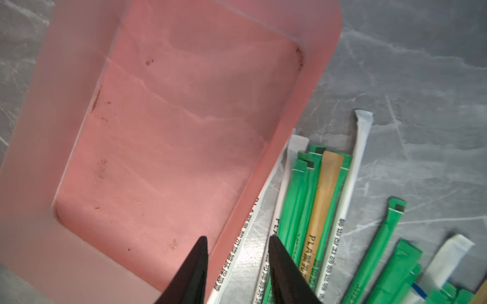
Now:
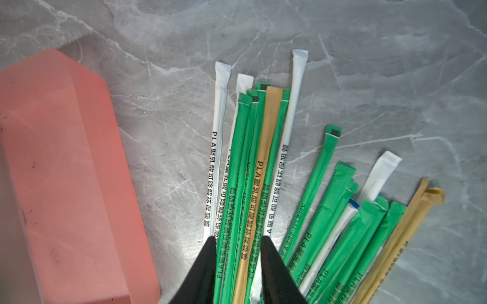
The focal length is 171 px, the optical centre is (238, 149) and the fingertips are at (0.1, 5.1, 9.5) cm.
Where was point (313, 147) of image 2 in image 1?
[372, 220]
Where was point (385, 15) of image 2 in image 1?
[464, 81]
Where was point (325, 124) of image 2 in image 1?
[387, 196]
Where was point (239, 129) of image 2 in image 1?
[290, 198]
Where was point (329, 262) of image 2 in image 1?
out of view
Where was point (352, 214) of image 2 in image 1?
[417, 303]
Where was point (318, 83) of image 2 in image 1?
[381, 150]
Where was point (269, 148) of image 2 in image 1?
[324, 221]
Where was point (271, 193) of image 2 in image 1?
[323, 271]
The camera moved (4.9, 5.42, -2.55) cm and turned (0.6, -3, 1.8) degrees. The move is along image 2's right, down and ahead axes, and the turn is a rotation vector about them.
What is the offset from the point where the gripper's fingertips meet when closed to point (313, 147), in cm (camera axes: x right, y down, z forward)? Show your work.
In image 1: (372, 220)
Lens distortion: small
Corrected for the turn = (372, 220) rotated by (-0.6, 3, -1.8) degrees = (390, 221)
Shift in x = 390 - 313 = 77 px
Pixels from centre = 390 - 238 = 152 px
Depth = (focal length * move right - pixels from centre * move ahead) / shift = (171 * 4.9 - 152 * (-2.55)) / 77 = (837.9 - (-387.6)) / 77 = 1225.5 / 77 = 15.9 cm
Right of the camera = (x - centre x) * depth / focal length = (313 - 238) * 15.9 / 171 = 7.0 cm
Down from the camera = (y - centre y) * depth / focal length = (147 - 149) * 15.9 / 171 = -0.2 cm
From the fingertips = (right, down, depth) - fingertips = (7.0, -0.2, 15.9) - (0.1, 5.1, 9.5) = (6.9, -5.3, 6.4) cm
Between the fingers? no
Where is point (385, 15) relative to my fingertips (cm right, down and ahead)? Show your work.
In image 1: (464, 81)
Lens distortion: small
Corrected for the turn = (464, 81) rotated by (-0.6, 3, -1.8) degrees = (487, 70)
Shift in x = 487 - 385 = 102 px
Pixels from centre = 487 - 238 = 249 px
Depth = (focal length * move right - pixels from centre * move ahead) / shift = (171 * 4.9 - 249 * (-2.55)) / 102 = (837.9 - (-634.95)) / 102 = 1472.85 / 102 = 14.4 cm
Right of the camera: about 12.4 cm
Down from the camera: about -10.6 cm
From the fingertips = (right, down, depth) - fingertips = (12.4, -10.6, 14.4) - (0.1, 5.1, 9.5) = (12.3, -15.7, 4.9) cm
Between the fingers? no
